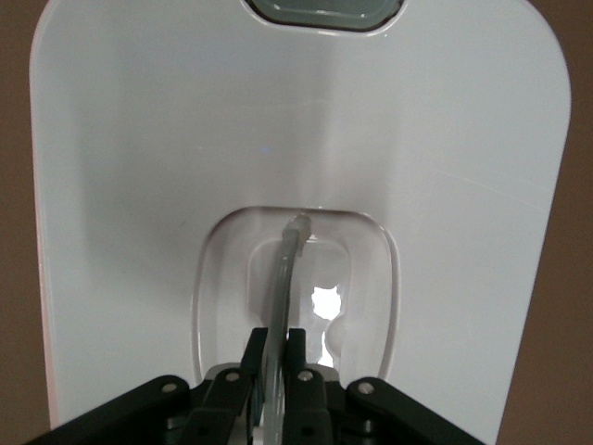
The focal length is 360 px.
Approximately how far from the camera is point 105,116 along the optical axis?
0.817 ft

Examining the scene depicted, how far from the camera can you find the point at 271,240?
0.863 ft

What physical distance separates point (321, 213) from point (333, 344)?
0.100 meters

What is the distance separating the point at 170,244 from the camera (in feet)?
0.899

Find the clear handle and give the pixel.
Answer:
[285,269]

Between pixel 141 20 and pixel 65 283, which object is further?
pixel 65 283

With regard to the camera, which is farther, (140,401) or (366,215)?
(366,215)

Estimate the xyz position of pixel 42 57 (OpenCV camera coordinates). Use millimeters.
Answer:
(-172, -113, 239)

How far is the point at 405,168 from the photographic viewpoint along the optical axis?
0.274 m

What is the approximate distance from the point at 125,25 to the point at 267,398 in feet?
0.794

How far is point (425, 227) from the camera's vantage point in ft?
0.935

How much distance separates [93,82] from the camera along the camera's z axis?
24.4 centimetres

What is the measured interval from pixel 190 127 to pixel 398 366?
252mm

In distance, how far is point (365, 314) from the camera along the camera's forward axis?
0.918ft

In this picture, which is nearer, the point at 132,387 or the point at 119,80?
the point at 119,80

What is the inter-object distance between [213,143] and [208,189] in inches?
1.34

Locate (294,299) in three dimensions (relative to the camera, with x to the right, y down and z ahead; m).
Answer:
(-0.004, 0.055, 0.267)

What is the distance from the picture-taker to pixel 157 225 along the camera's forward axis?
0.271 m
